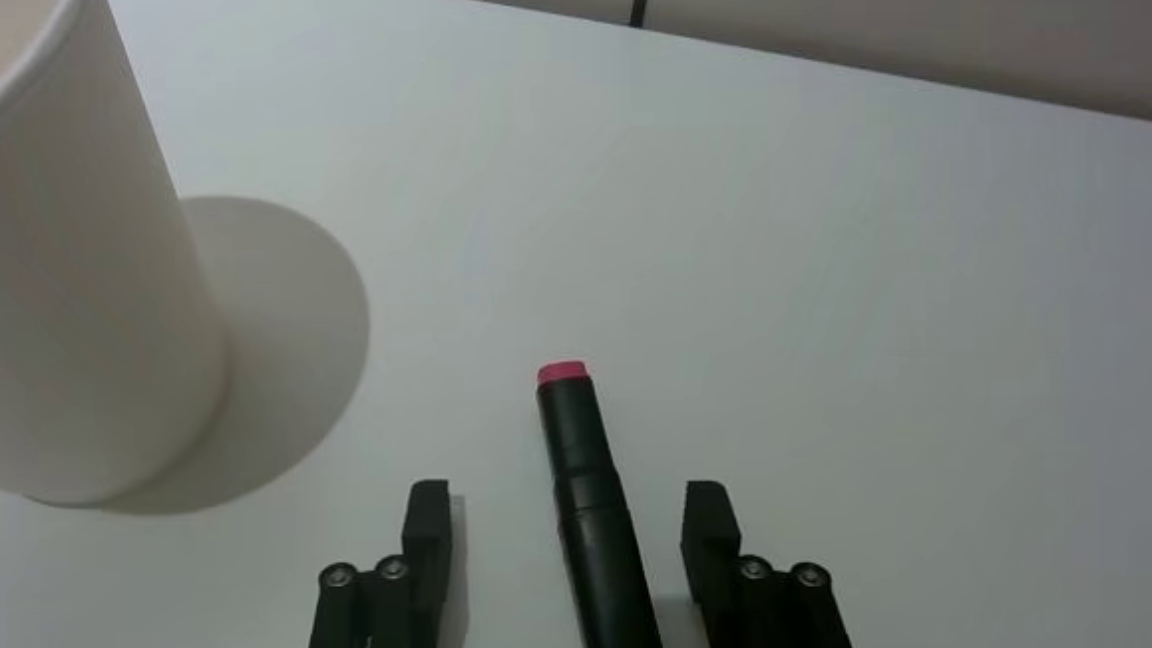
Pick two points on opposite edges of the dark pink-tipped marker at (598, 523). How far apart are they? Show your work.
Actual span: about 1.6 cm
Edges: (559, 533), (629, 516)
Apparent span = sqrt((629 - 559)^2 + (533 - 516)^2) = 72 px
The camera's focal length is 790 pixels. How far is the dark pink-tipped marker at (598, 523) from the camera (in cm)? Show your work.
Distance = focal length * actual span / apparent span = 790 * 1.6 / 72 = 17.6 cm
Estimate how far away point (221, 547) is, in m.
0.179
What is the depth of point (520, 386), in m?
0.201
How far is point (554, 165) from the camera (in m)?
0.239
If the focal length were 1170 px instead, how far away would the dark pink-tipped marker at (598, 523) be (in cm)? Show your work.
Distance = focal length * actual span / apparent span = 1170 * 1.6 / 72 = 26.0 cm
